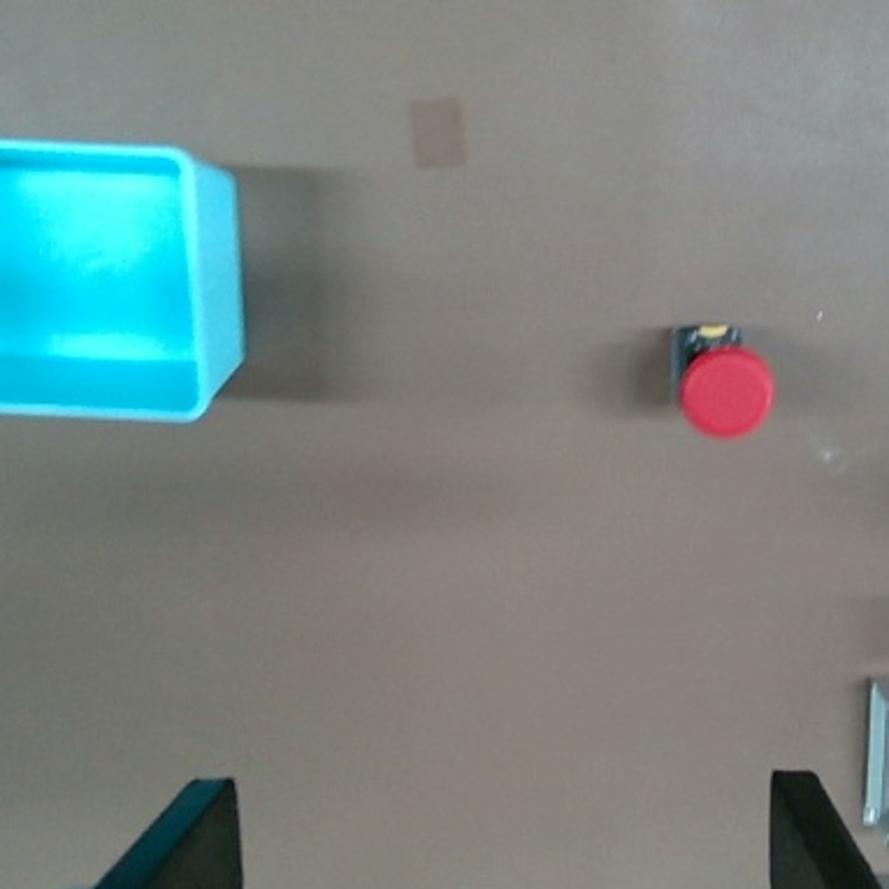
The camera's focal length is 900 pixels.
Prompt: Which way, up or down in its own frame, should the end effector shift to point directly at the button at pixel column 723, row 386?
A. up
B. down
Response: A.

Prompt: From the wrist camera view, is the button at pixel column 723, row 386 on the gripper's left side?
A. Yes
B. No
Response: B.

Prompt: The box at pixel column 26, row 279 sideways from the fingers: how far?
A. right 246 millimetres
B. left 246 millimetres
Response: B.

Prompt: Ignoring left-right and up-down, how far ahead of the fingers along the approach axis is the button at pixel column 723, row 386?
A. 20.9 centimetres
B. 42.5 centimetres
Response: A.

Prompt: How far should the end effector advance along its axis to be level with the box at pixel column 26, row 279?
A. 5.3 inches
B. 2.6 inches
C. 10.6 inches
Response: C.

